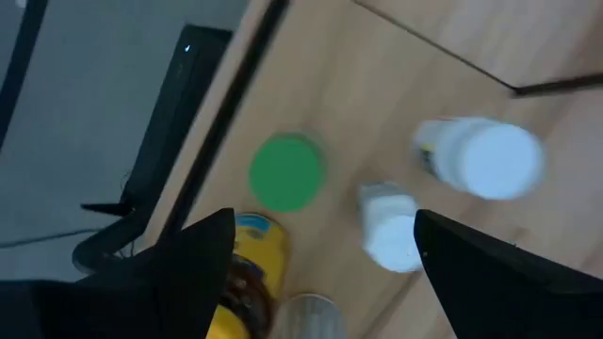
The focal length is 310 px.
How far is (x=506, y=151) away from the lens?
0.536ft

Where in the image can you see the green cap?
(286, 173)

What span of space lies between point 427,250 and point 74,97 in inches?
55.42

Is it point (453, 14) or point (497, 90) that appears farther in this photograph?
point (453, 14)

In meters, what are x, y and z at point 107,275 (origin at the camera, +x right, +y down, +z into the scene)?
(-0.039, 0.020, 0.060)

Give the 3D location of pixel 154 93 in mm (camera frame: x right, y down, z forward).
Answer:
(-548, -292, 1112)

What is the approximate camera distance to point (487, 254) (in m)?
0.073

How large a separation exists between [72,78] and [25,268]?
85.3cm

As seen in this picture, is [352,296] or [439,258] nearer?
[439,258]

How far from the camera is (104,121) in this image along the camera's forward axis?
114.9cm

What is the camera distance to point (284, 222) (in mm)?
280

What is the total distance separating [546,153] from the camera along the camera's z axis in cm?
29.6

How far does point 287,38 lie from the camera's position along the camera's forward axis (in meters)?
0.246

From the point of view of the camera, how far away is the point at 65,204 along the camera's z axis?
4.057 feet

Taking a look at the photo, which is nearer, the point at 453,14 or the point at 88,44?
the point at 453,14

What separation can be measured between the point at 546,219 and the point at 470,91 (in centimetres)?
17.2

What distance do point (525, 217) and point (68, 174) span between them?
1475 mm

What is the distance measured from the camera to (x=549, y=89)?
0.210 metres
